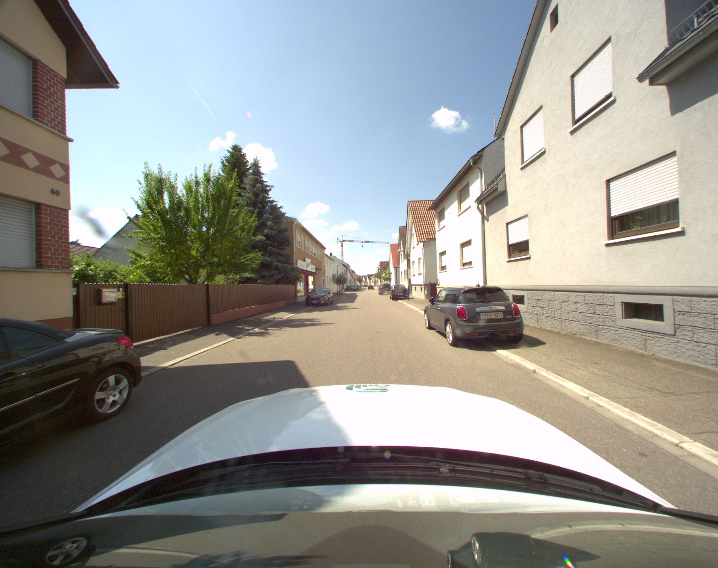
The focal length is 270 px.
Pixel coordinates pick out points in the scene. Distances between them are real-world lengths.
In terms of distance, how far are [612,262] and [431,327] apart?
4.76 meters

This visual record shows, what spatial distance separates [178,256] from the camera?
37.2 ft

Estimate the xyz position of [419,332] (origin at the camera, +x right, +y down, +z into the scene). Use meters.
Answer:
(1.73, 1.54, 8.40)

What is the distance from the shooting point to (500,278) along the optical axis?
10381 millimetres

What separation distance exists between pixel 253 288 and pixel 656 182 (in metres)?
15.6

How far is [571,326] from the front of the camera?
22.5 ft

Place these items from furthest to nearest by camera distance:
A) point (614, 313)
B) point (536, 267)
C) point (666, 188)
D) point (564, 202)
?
point (536, 267)
point (564, 202)
point (614, 313)
point (666, 188)

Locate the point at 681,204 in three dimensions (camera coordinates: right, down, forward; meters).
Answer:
(5.23, -1.26, 4.42)

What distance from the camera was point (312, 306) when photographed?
70.7 feet

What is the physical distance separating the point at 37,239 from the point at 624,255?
1170 centimetres

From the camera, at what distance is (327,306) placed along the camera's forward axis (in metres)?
20.3

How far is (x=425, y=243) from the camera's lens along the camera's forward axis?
2343cm

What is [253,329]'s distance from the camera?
10208mm

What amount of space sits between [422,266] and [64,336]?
2328 centimetres

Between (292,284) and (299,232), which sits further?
(299,232)

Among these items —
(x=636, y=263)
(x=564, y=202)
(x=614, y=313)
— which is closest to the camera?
(x=636, y=263)

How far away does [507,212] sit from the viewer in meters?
9.70

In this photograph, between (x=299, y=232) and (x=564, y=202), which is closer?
(x=564, y=202)

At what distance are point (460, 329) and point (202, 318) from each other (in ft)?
31.5

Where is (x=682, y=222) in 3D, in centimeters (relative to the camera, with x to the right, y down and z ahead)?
(524, -97, 441)

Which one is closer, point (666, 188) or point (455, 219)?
point (666, 188)

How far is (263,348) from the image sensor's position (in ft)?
22.2

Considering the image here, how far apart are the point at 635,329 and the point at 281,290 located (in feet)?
62.3
